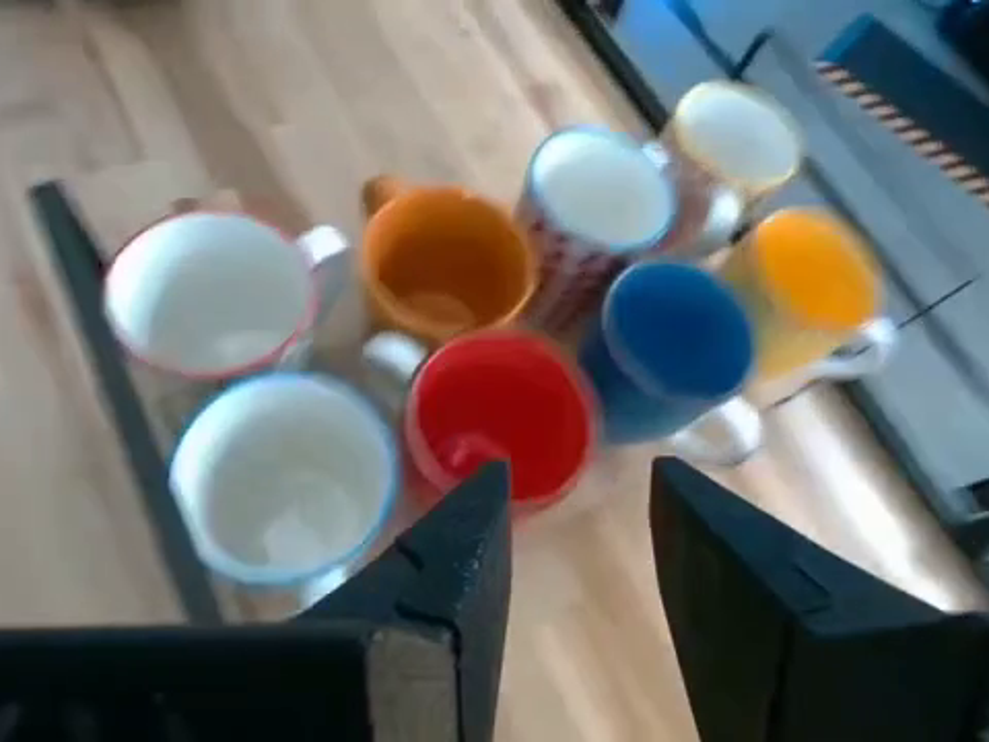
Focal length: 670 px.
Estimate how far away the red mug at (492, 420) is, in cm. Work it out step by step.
True span ≈ 8.9 cm
Edge pixels: (402, 420), (594, 420)
Apparent span = 594 - 402 = 192 px
Depth = focal length · true span / apparent span = 670 · 8.9 / 192 = 31.1 cm
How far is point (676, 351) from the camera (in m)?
0.390
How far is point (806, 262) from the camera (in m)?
0.400
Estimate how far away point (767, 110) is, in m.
0.439
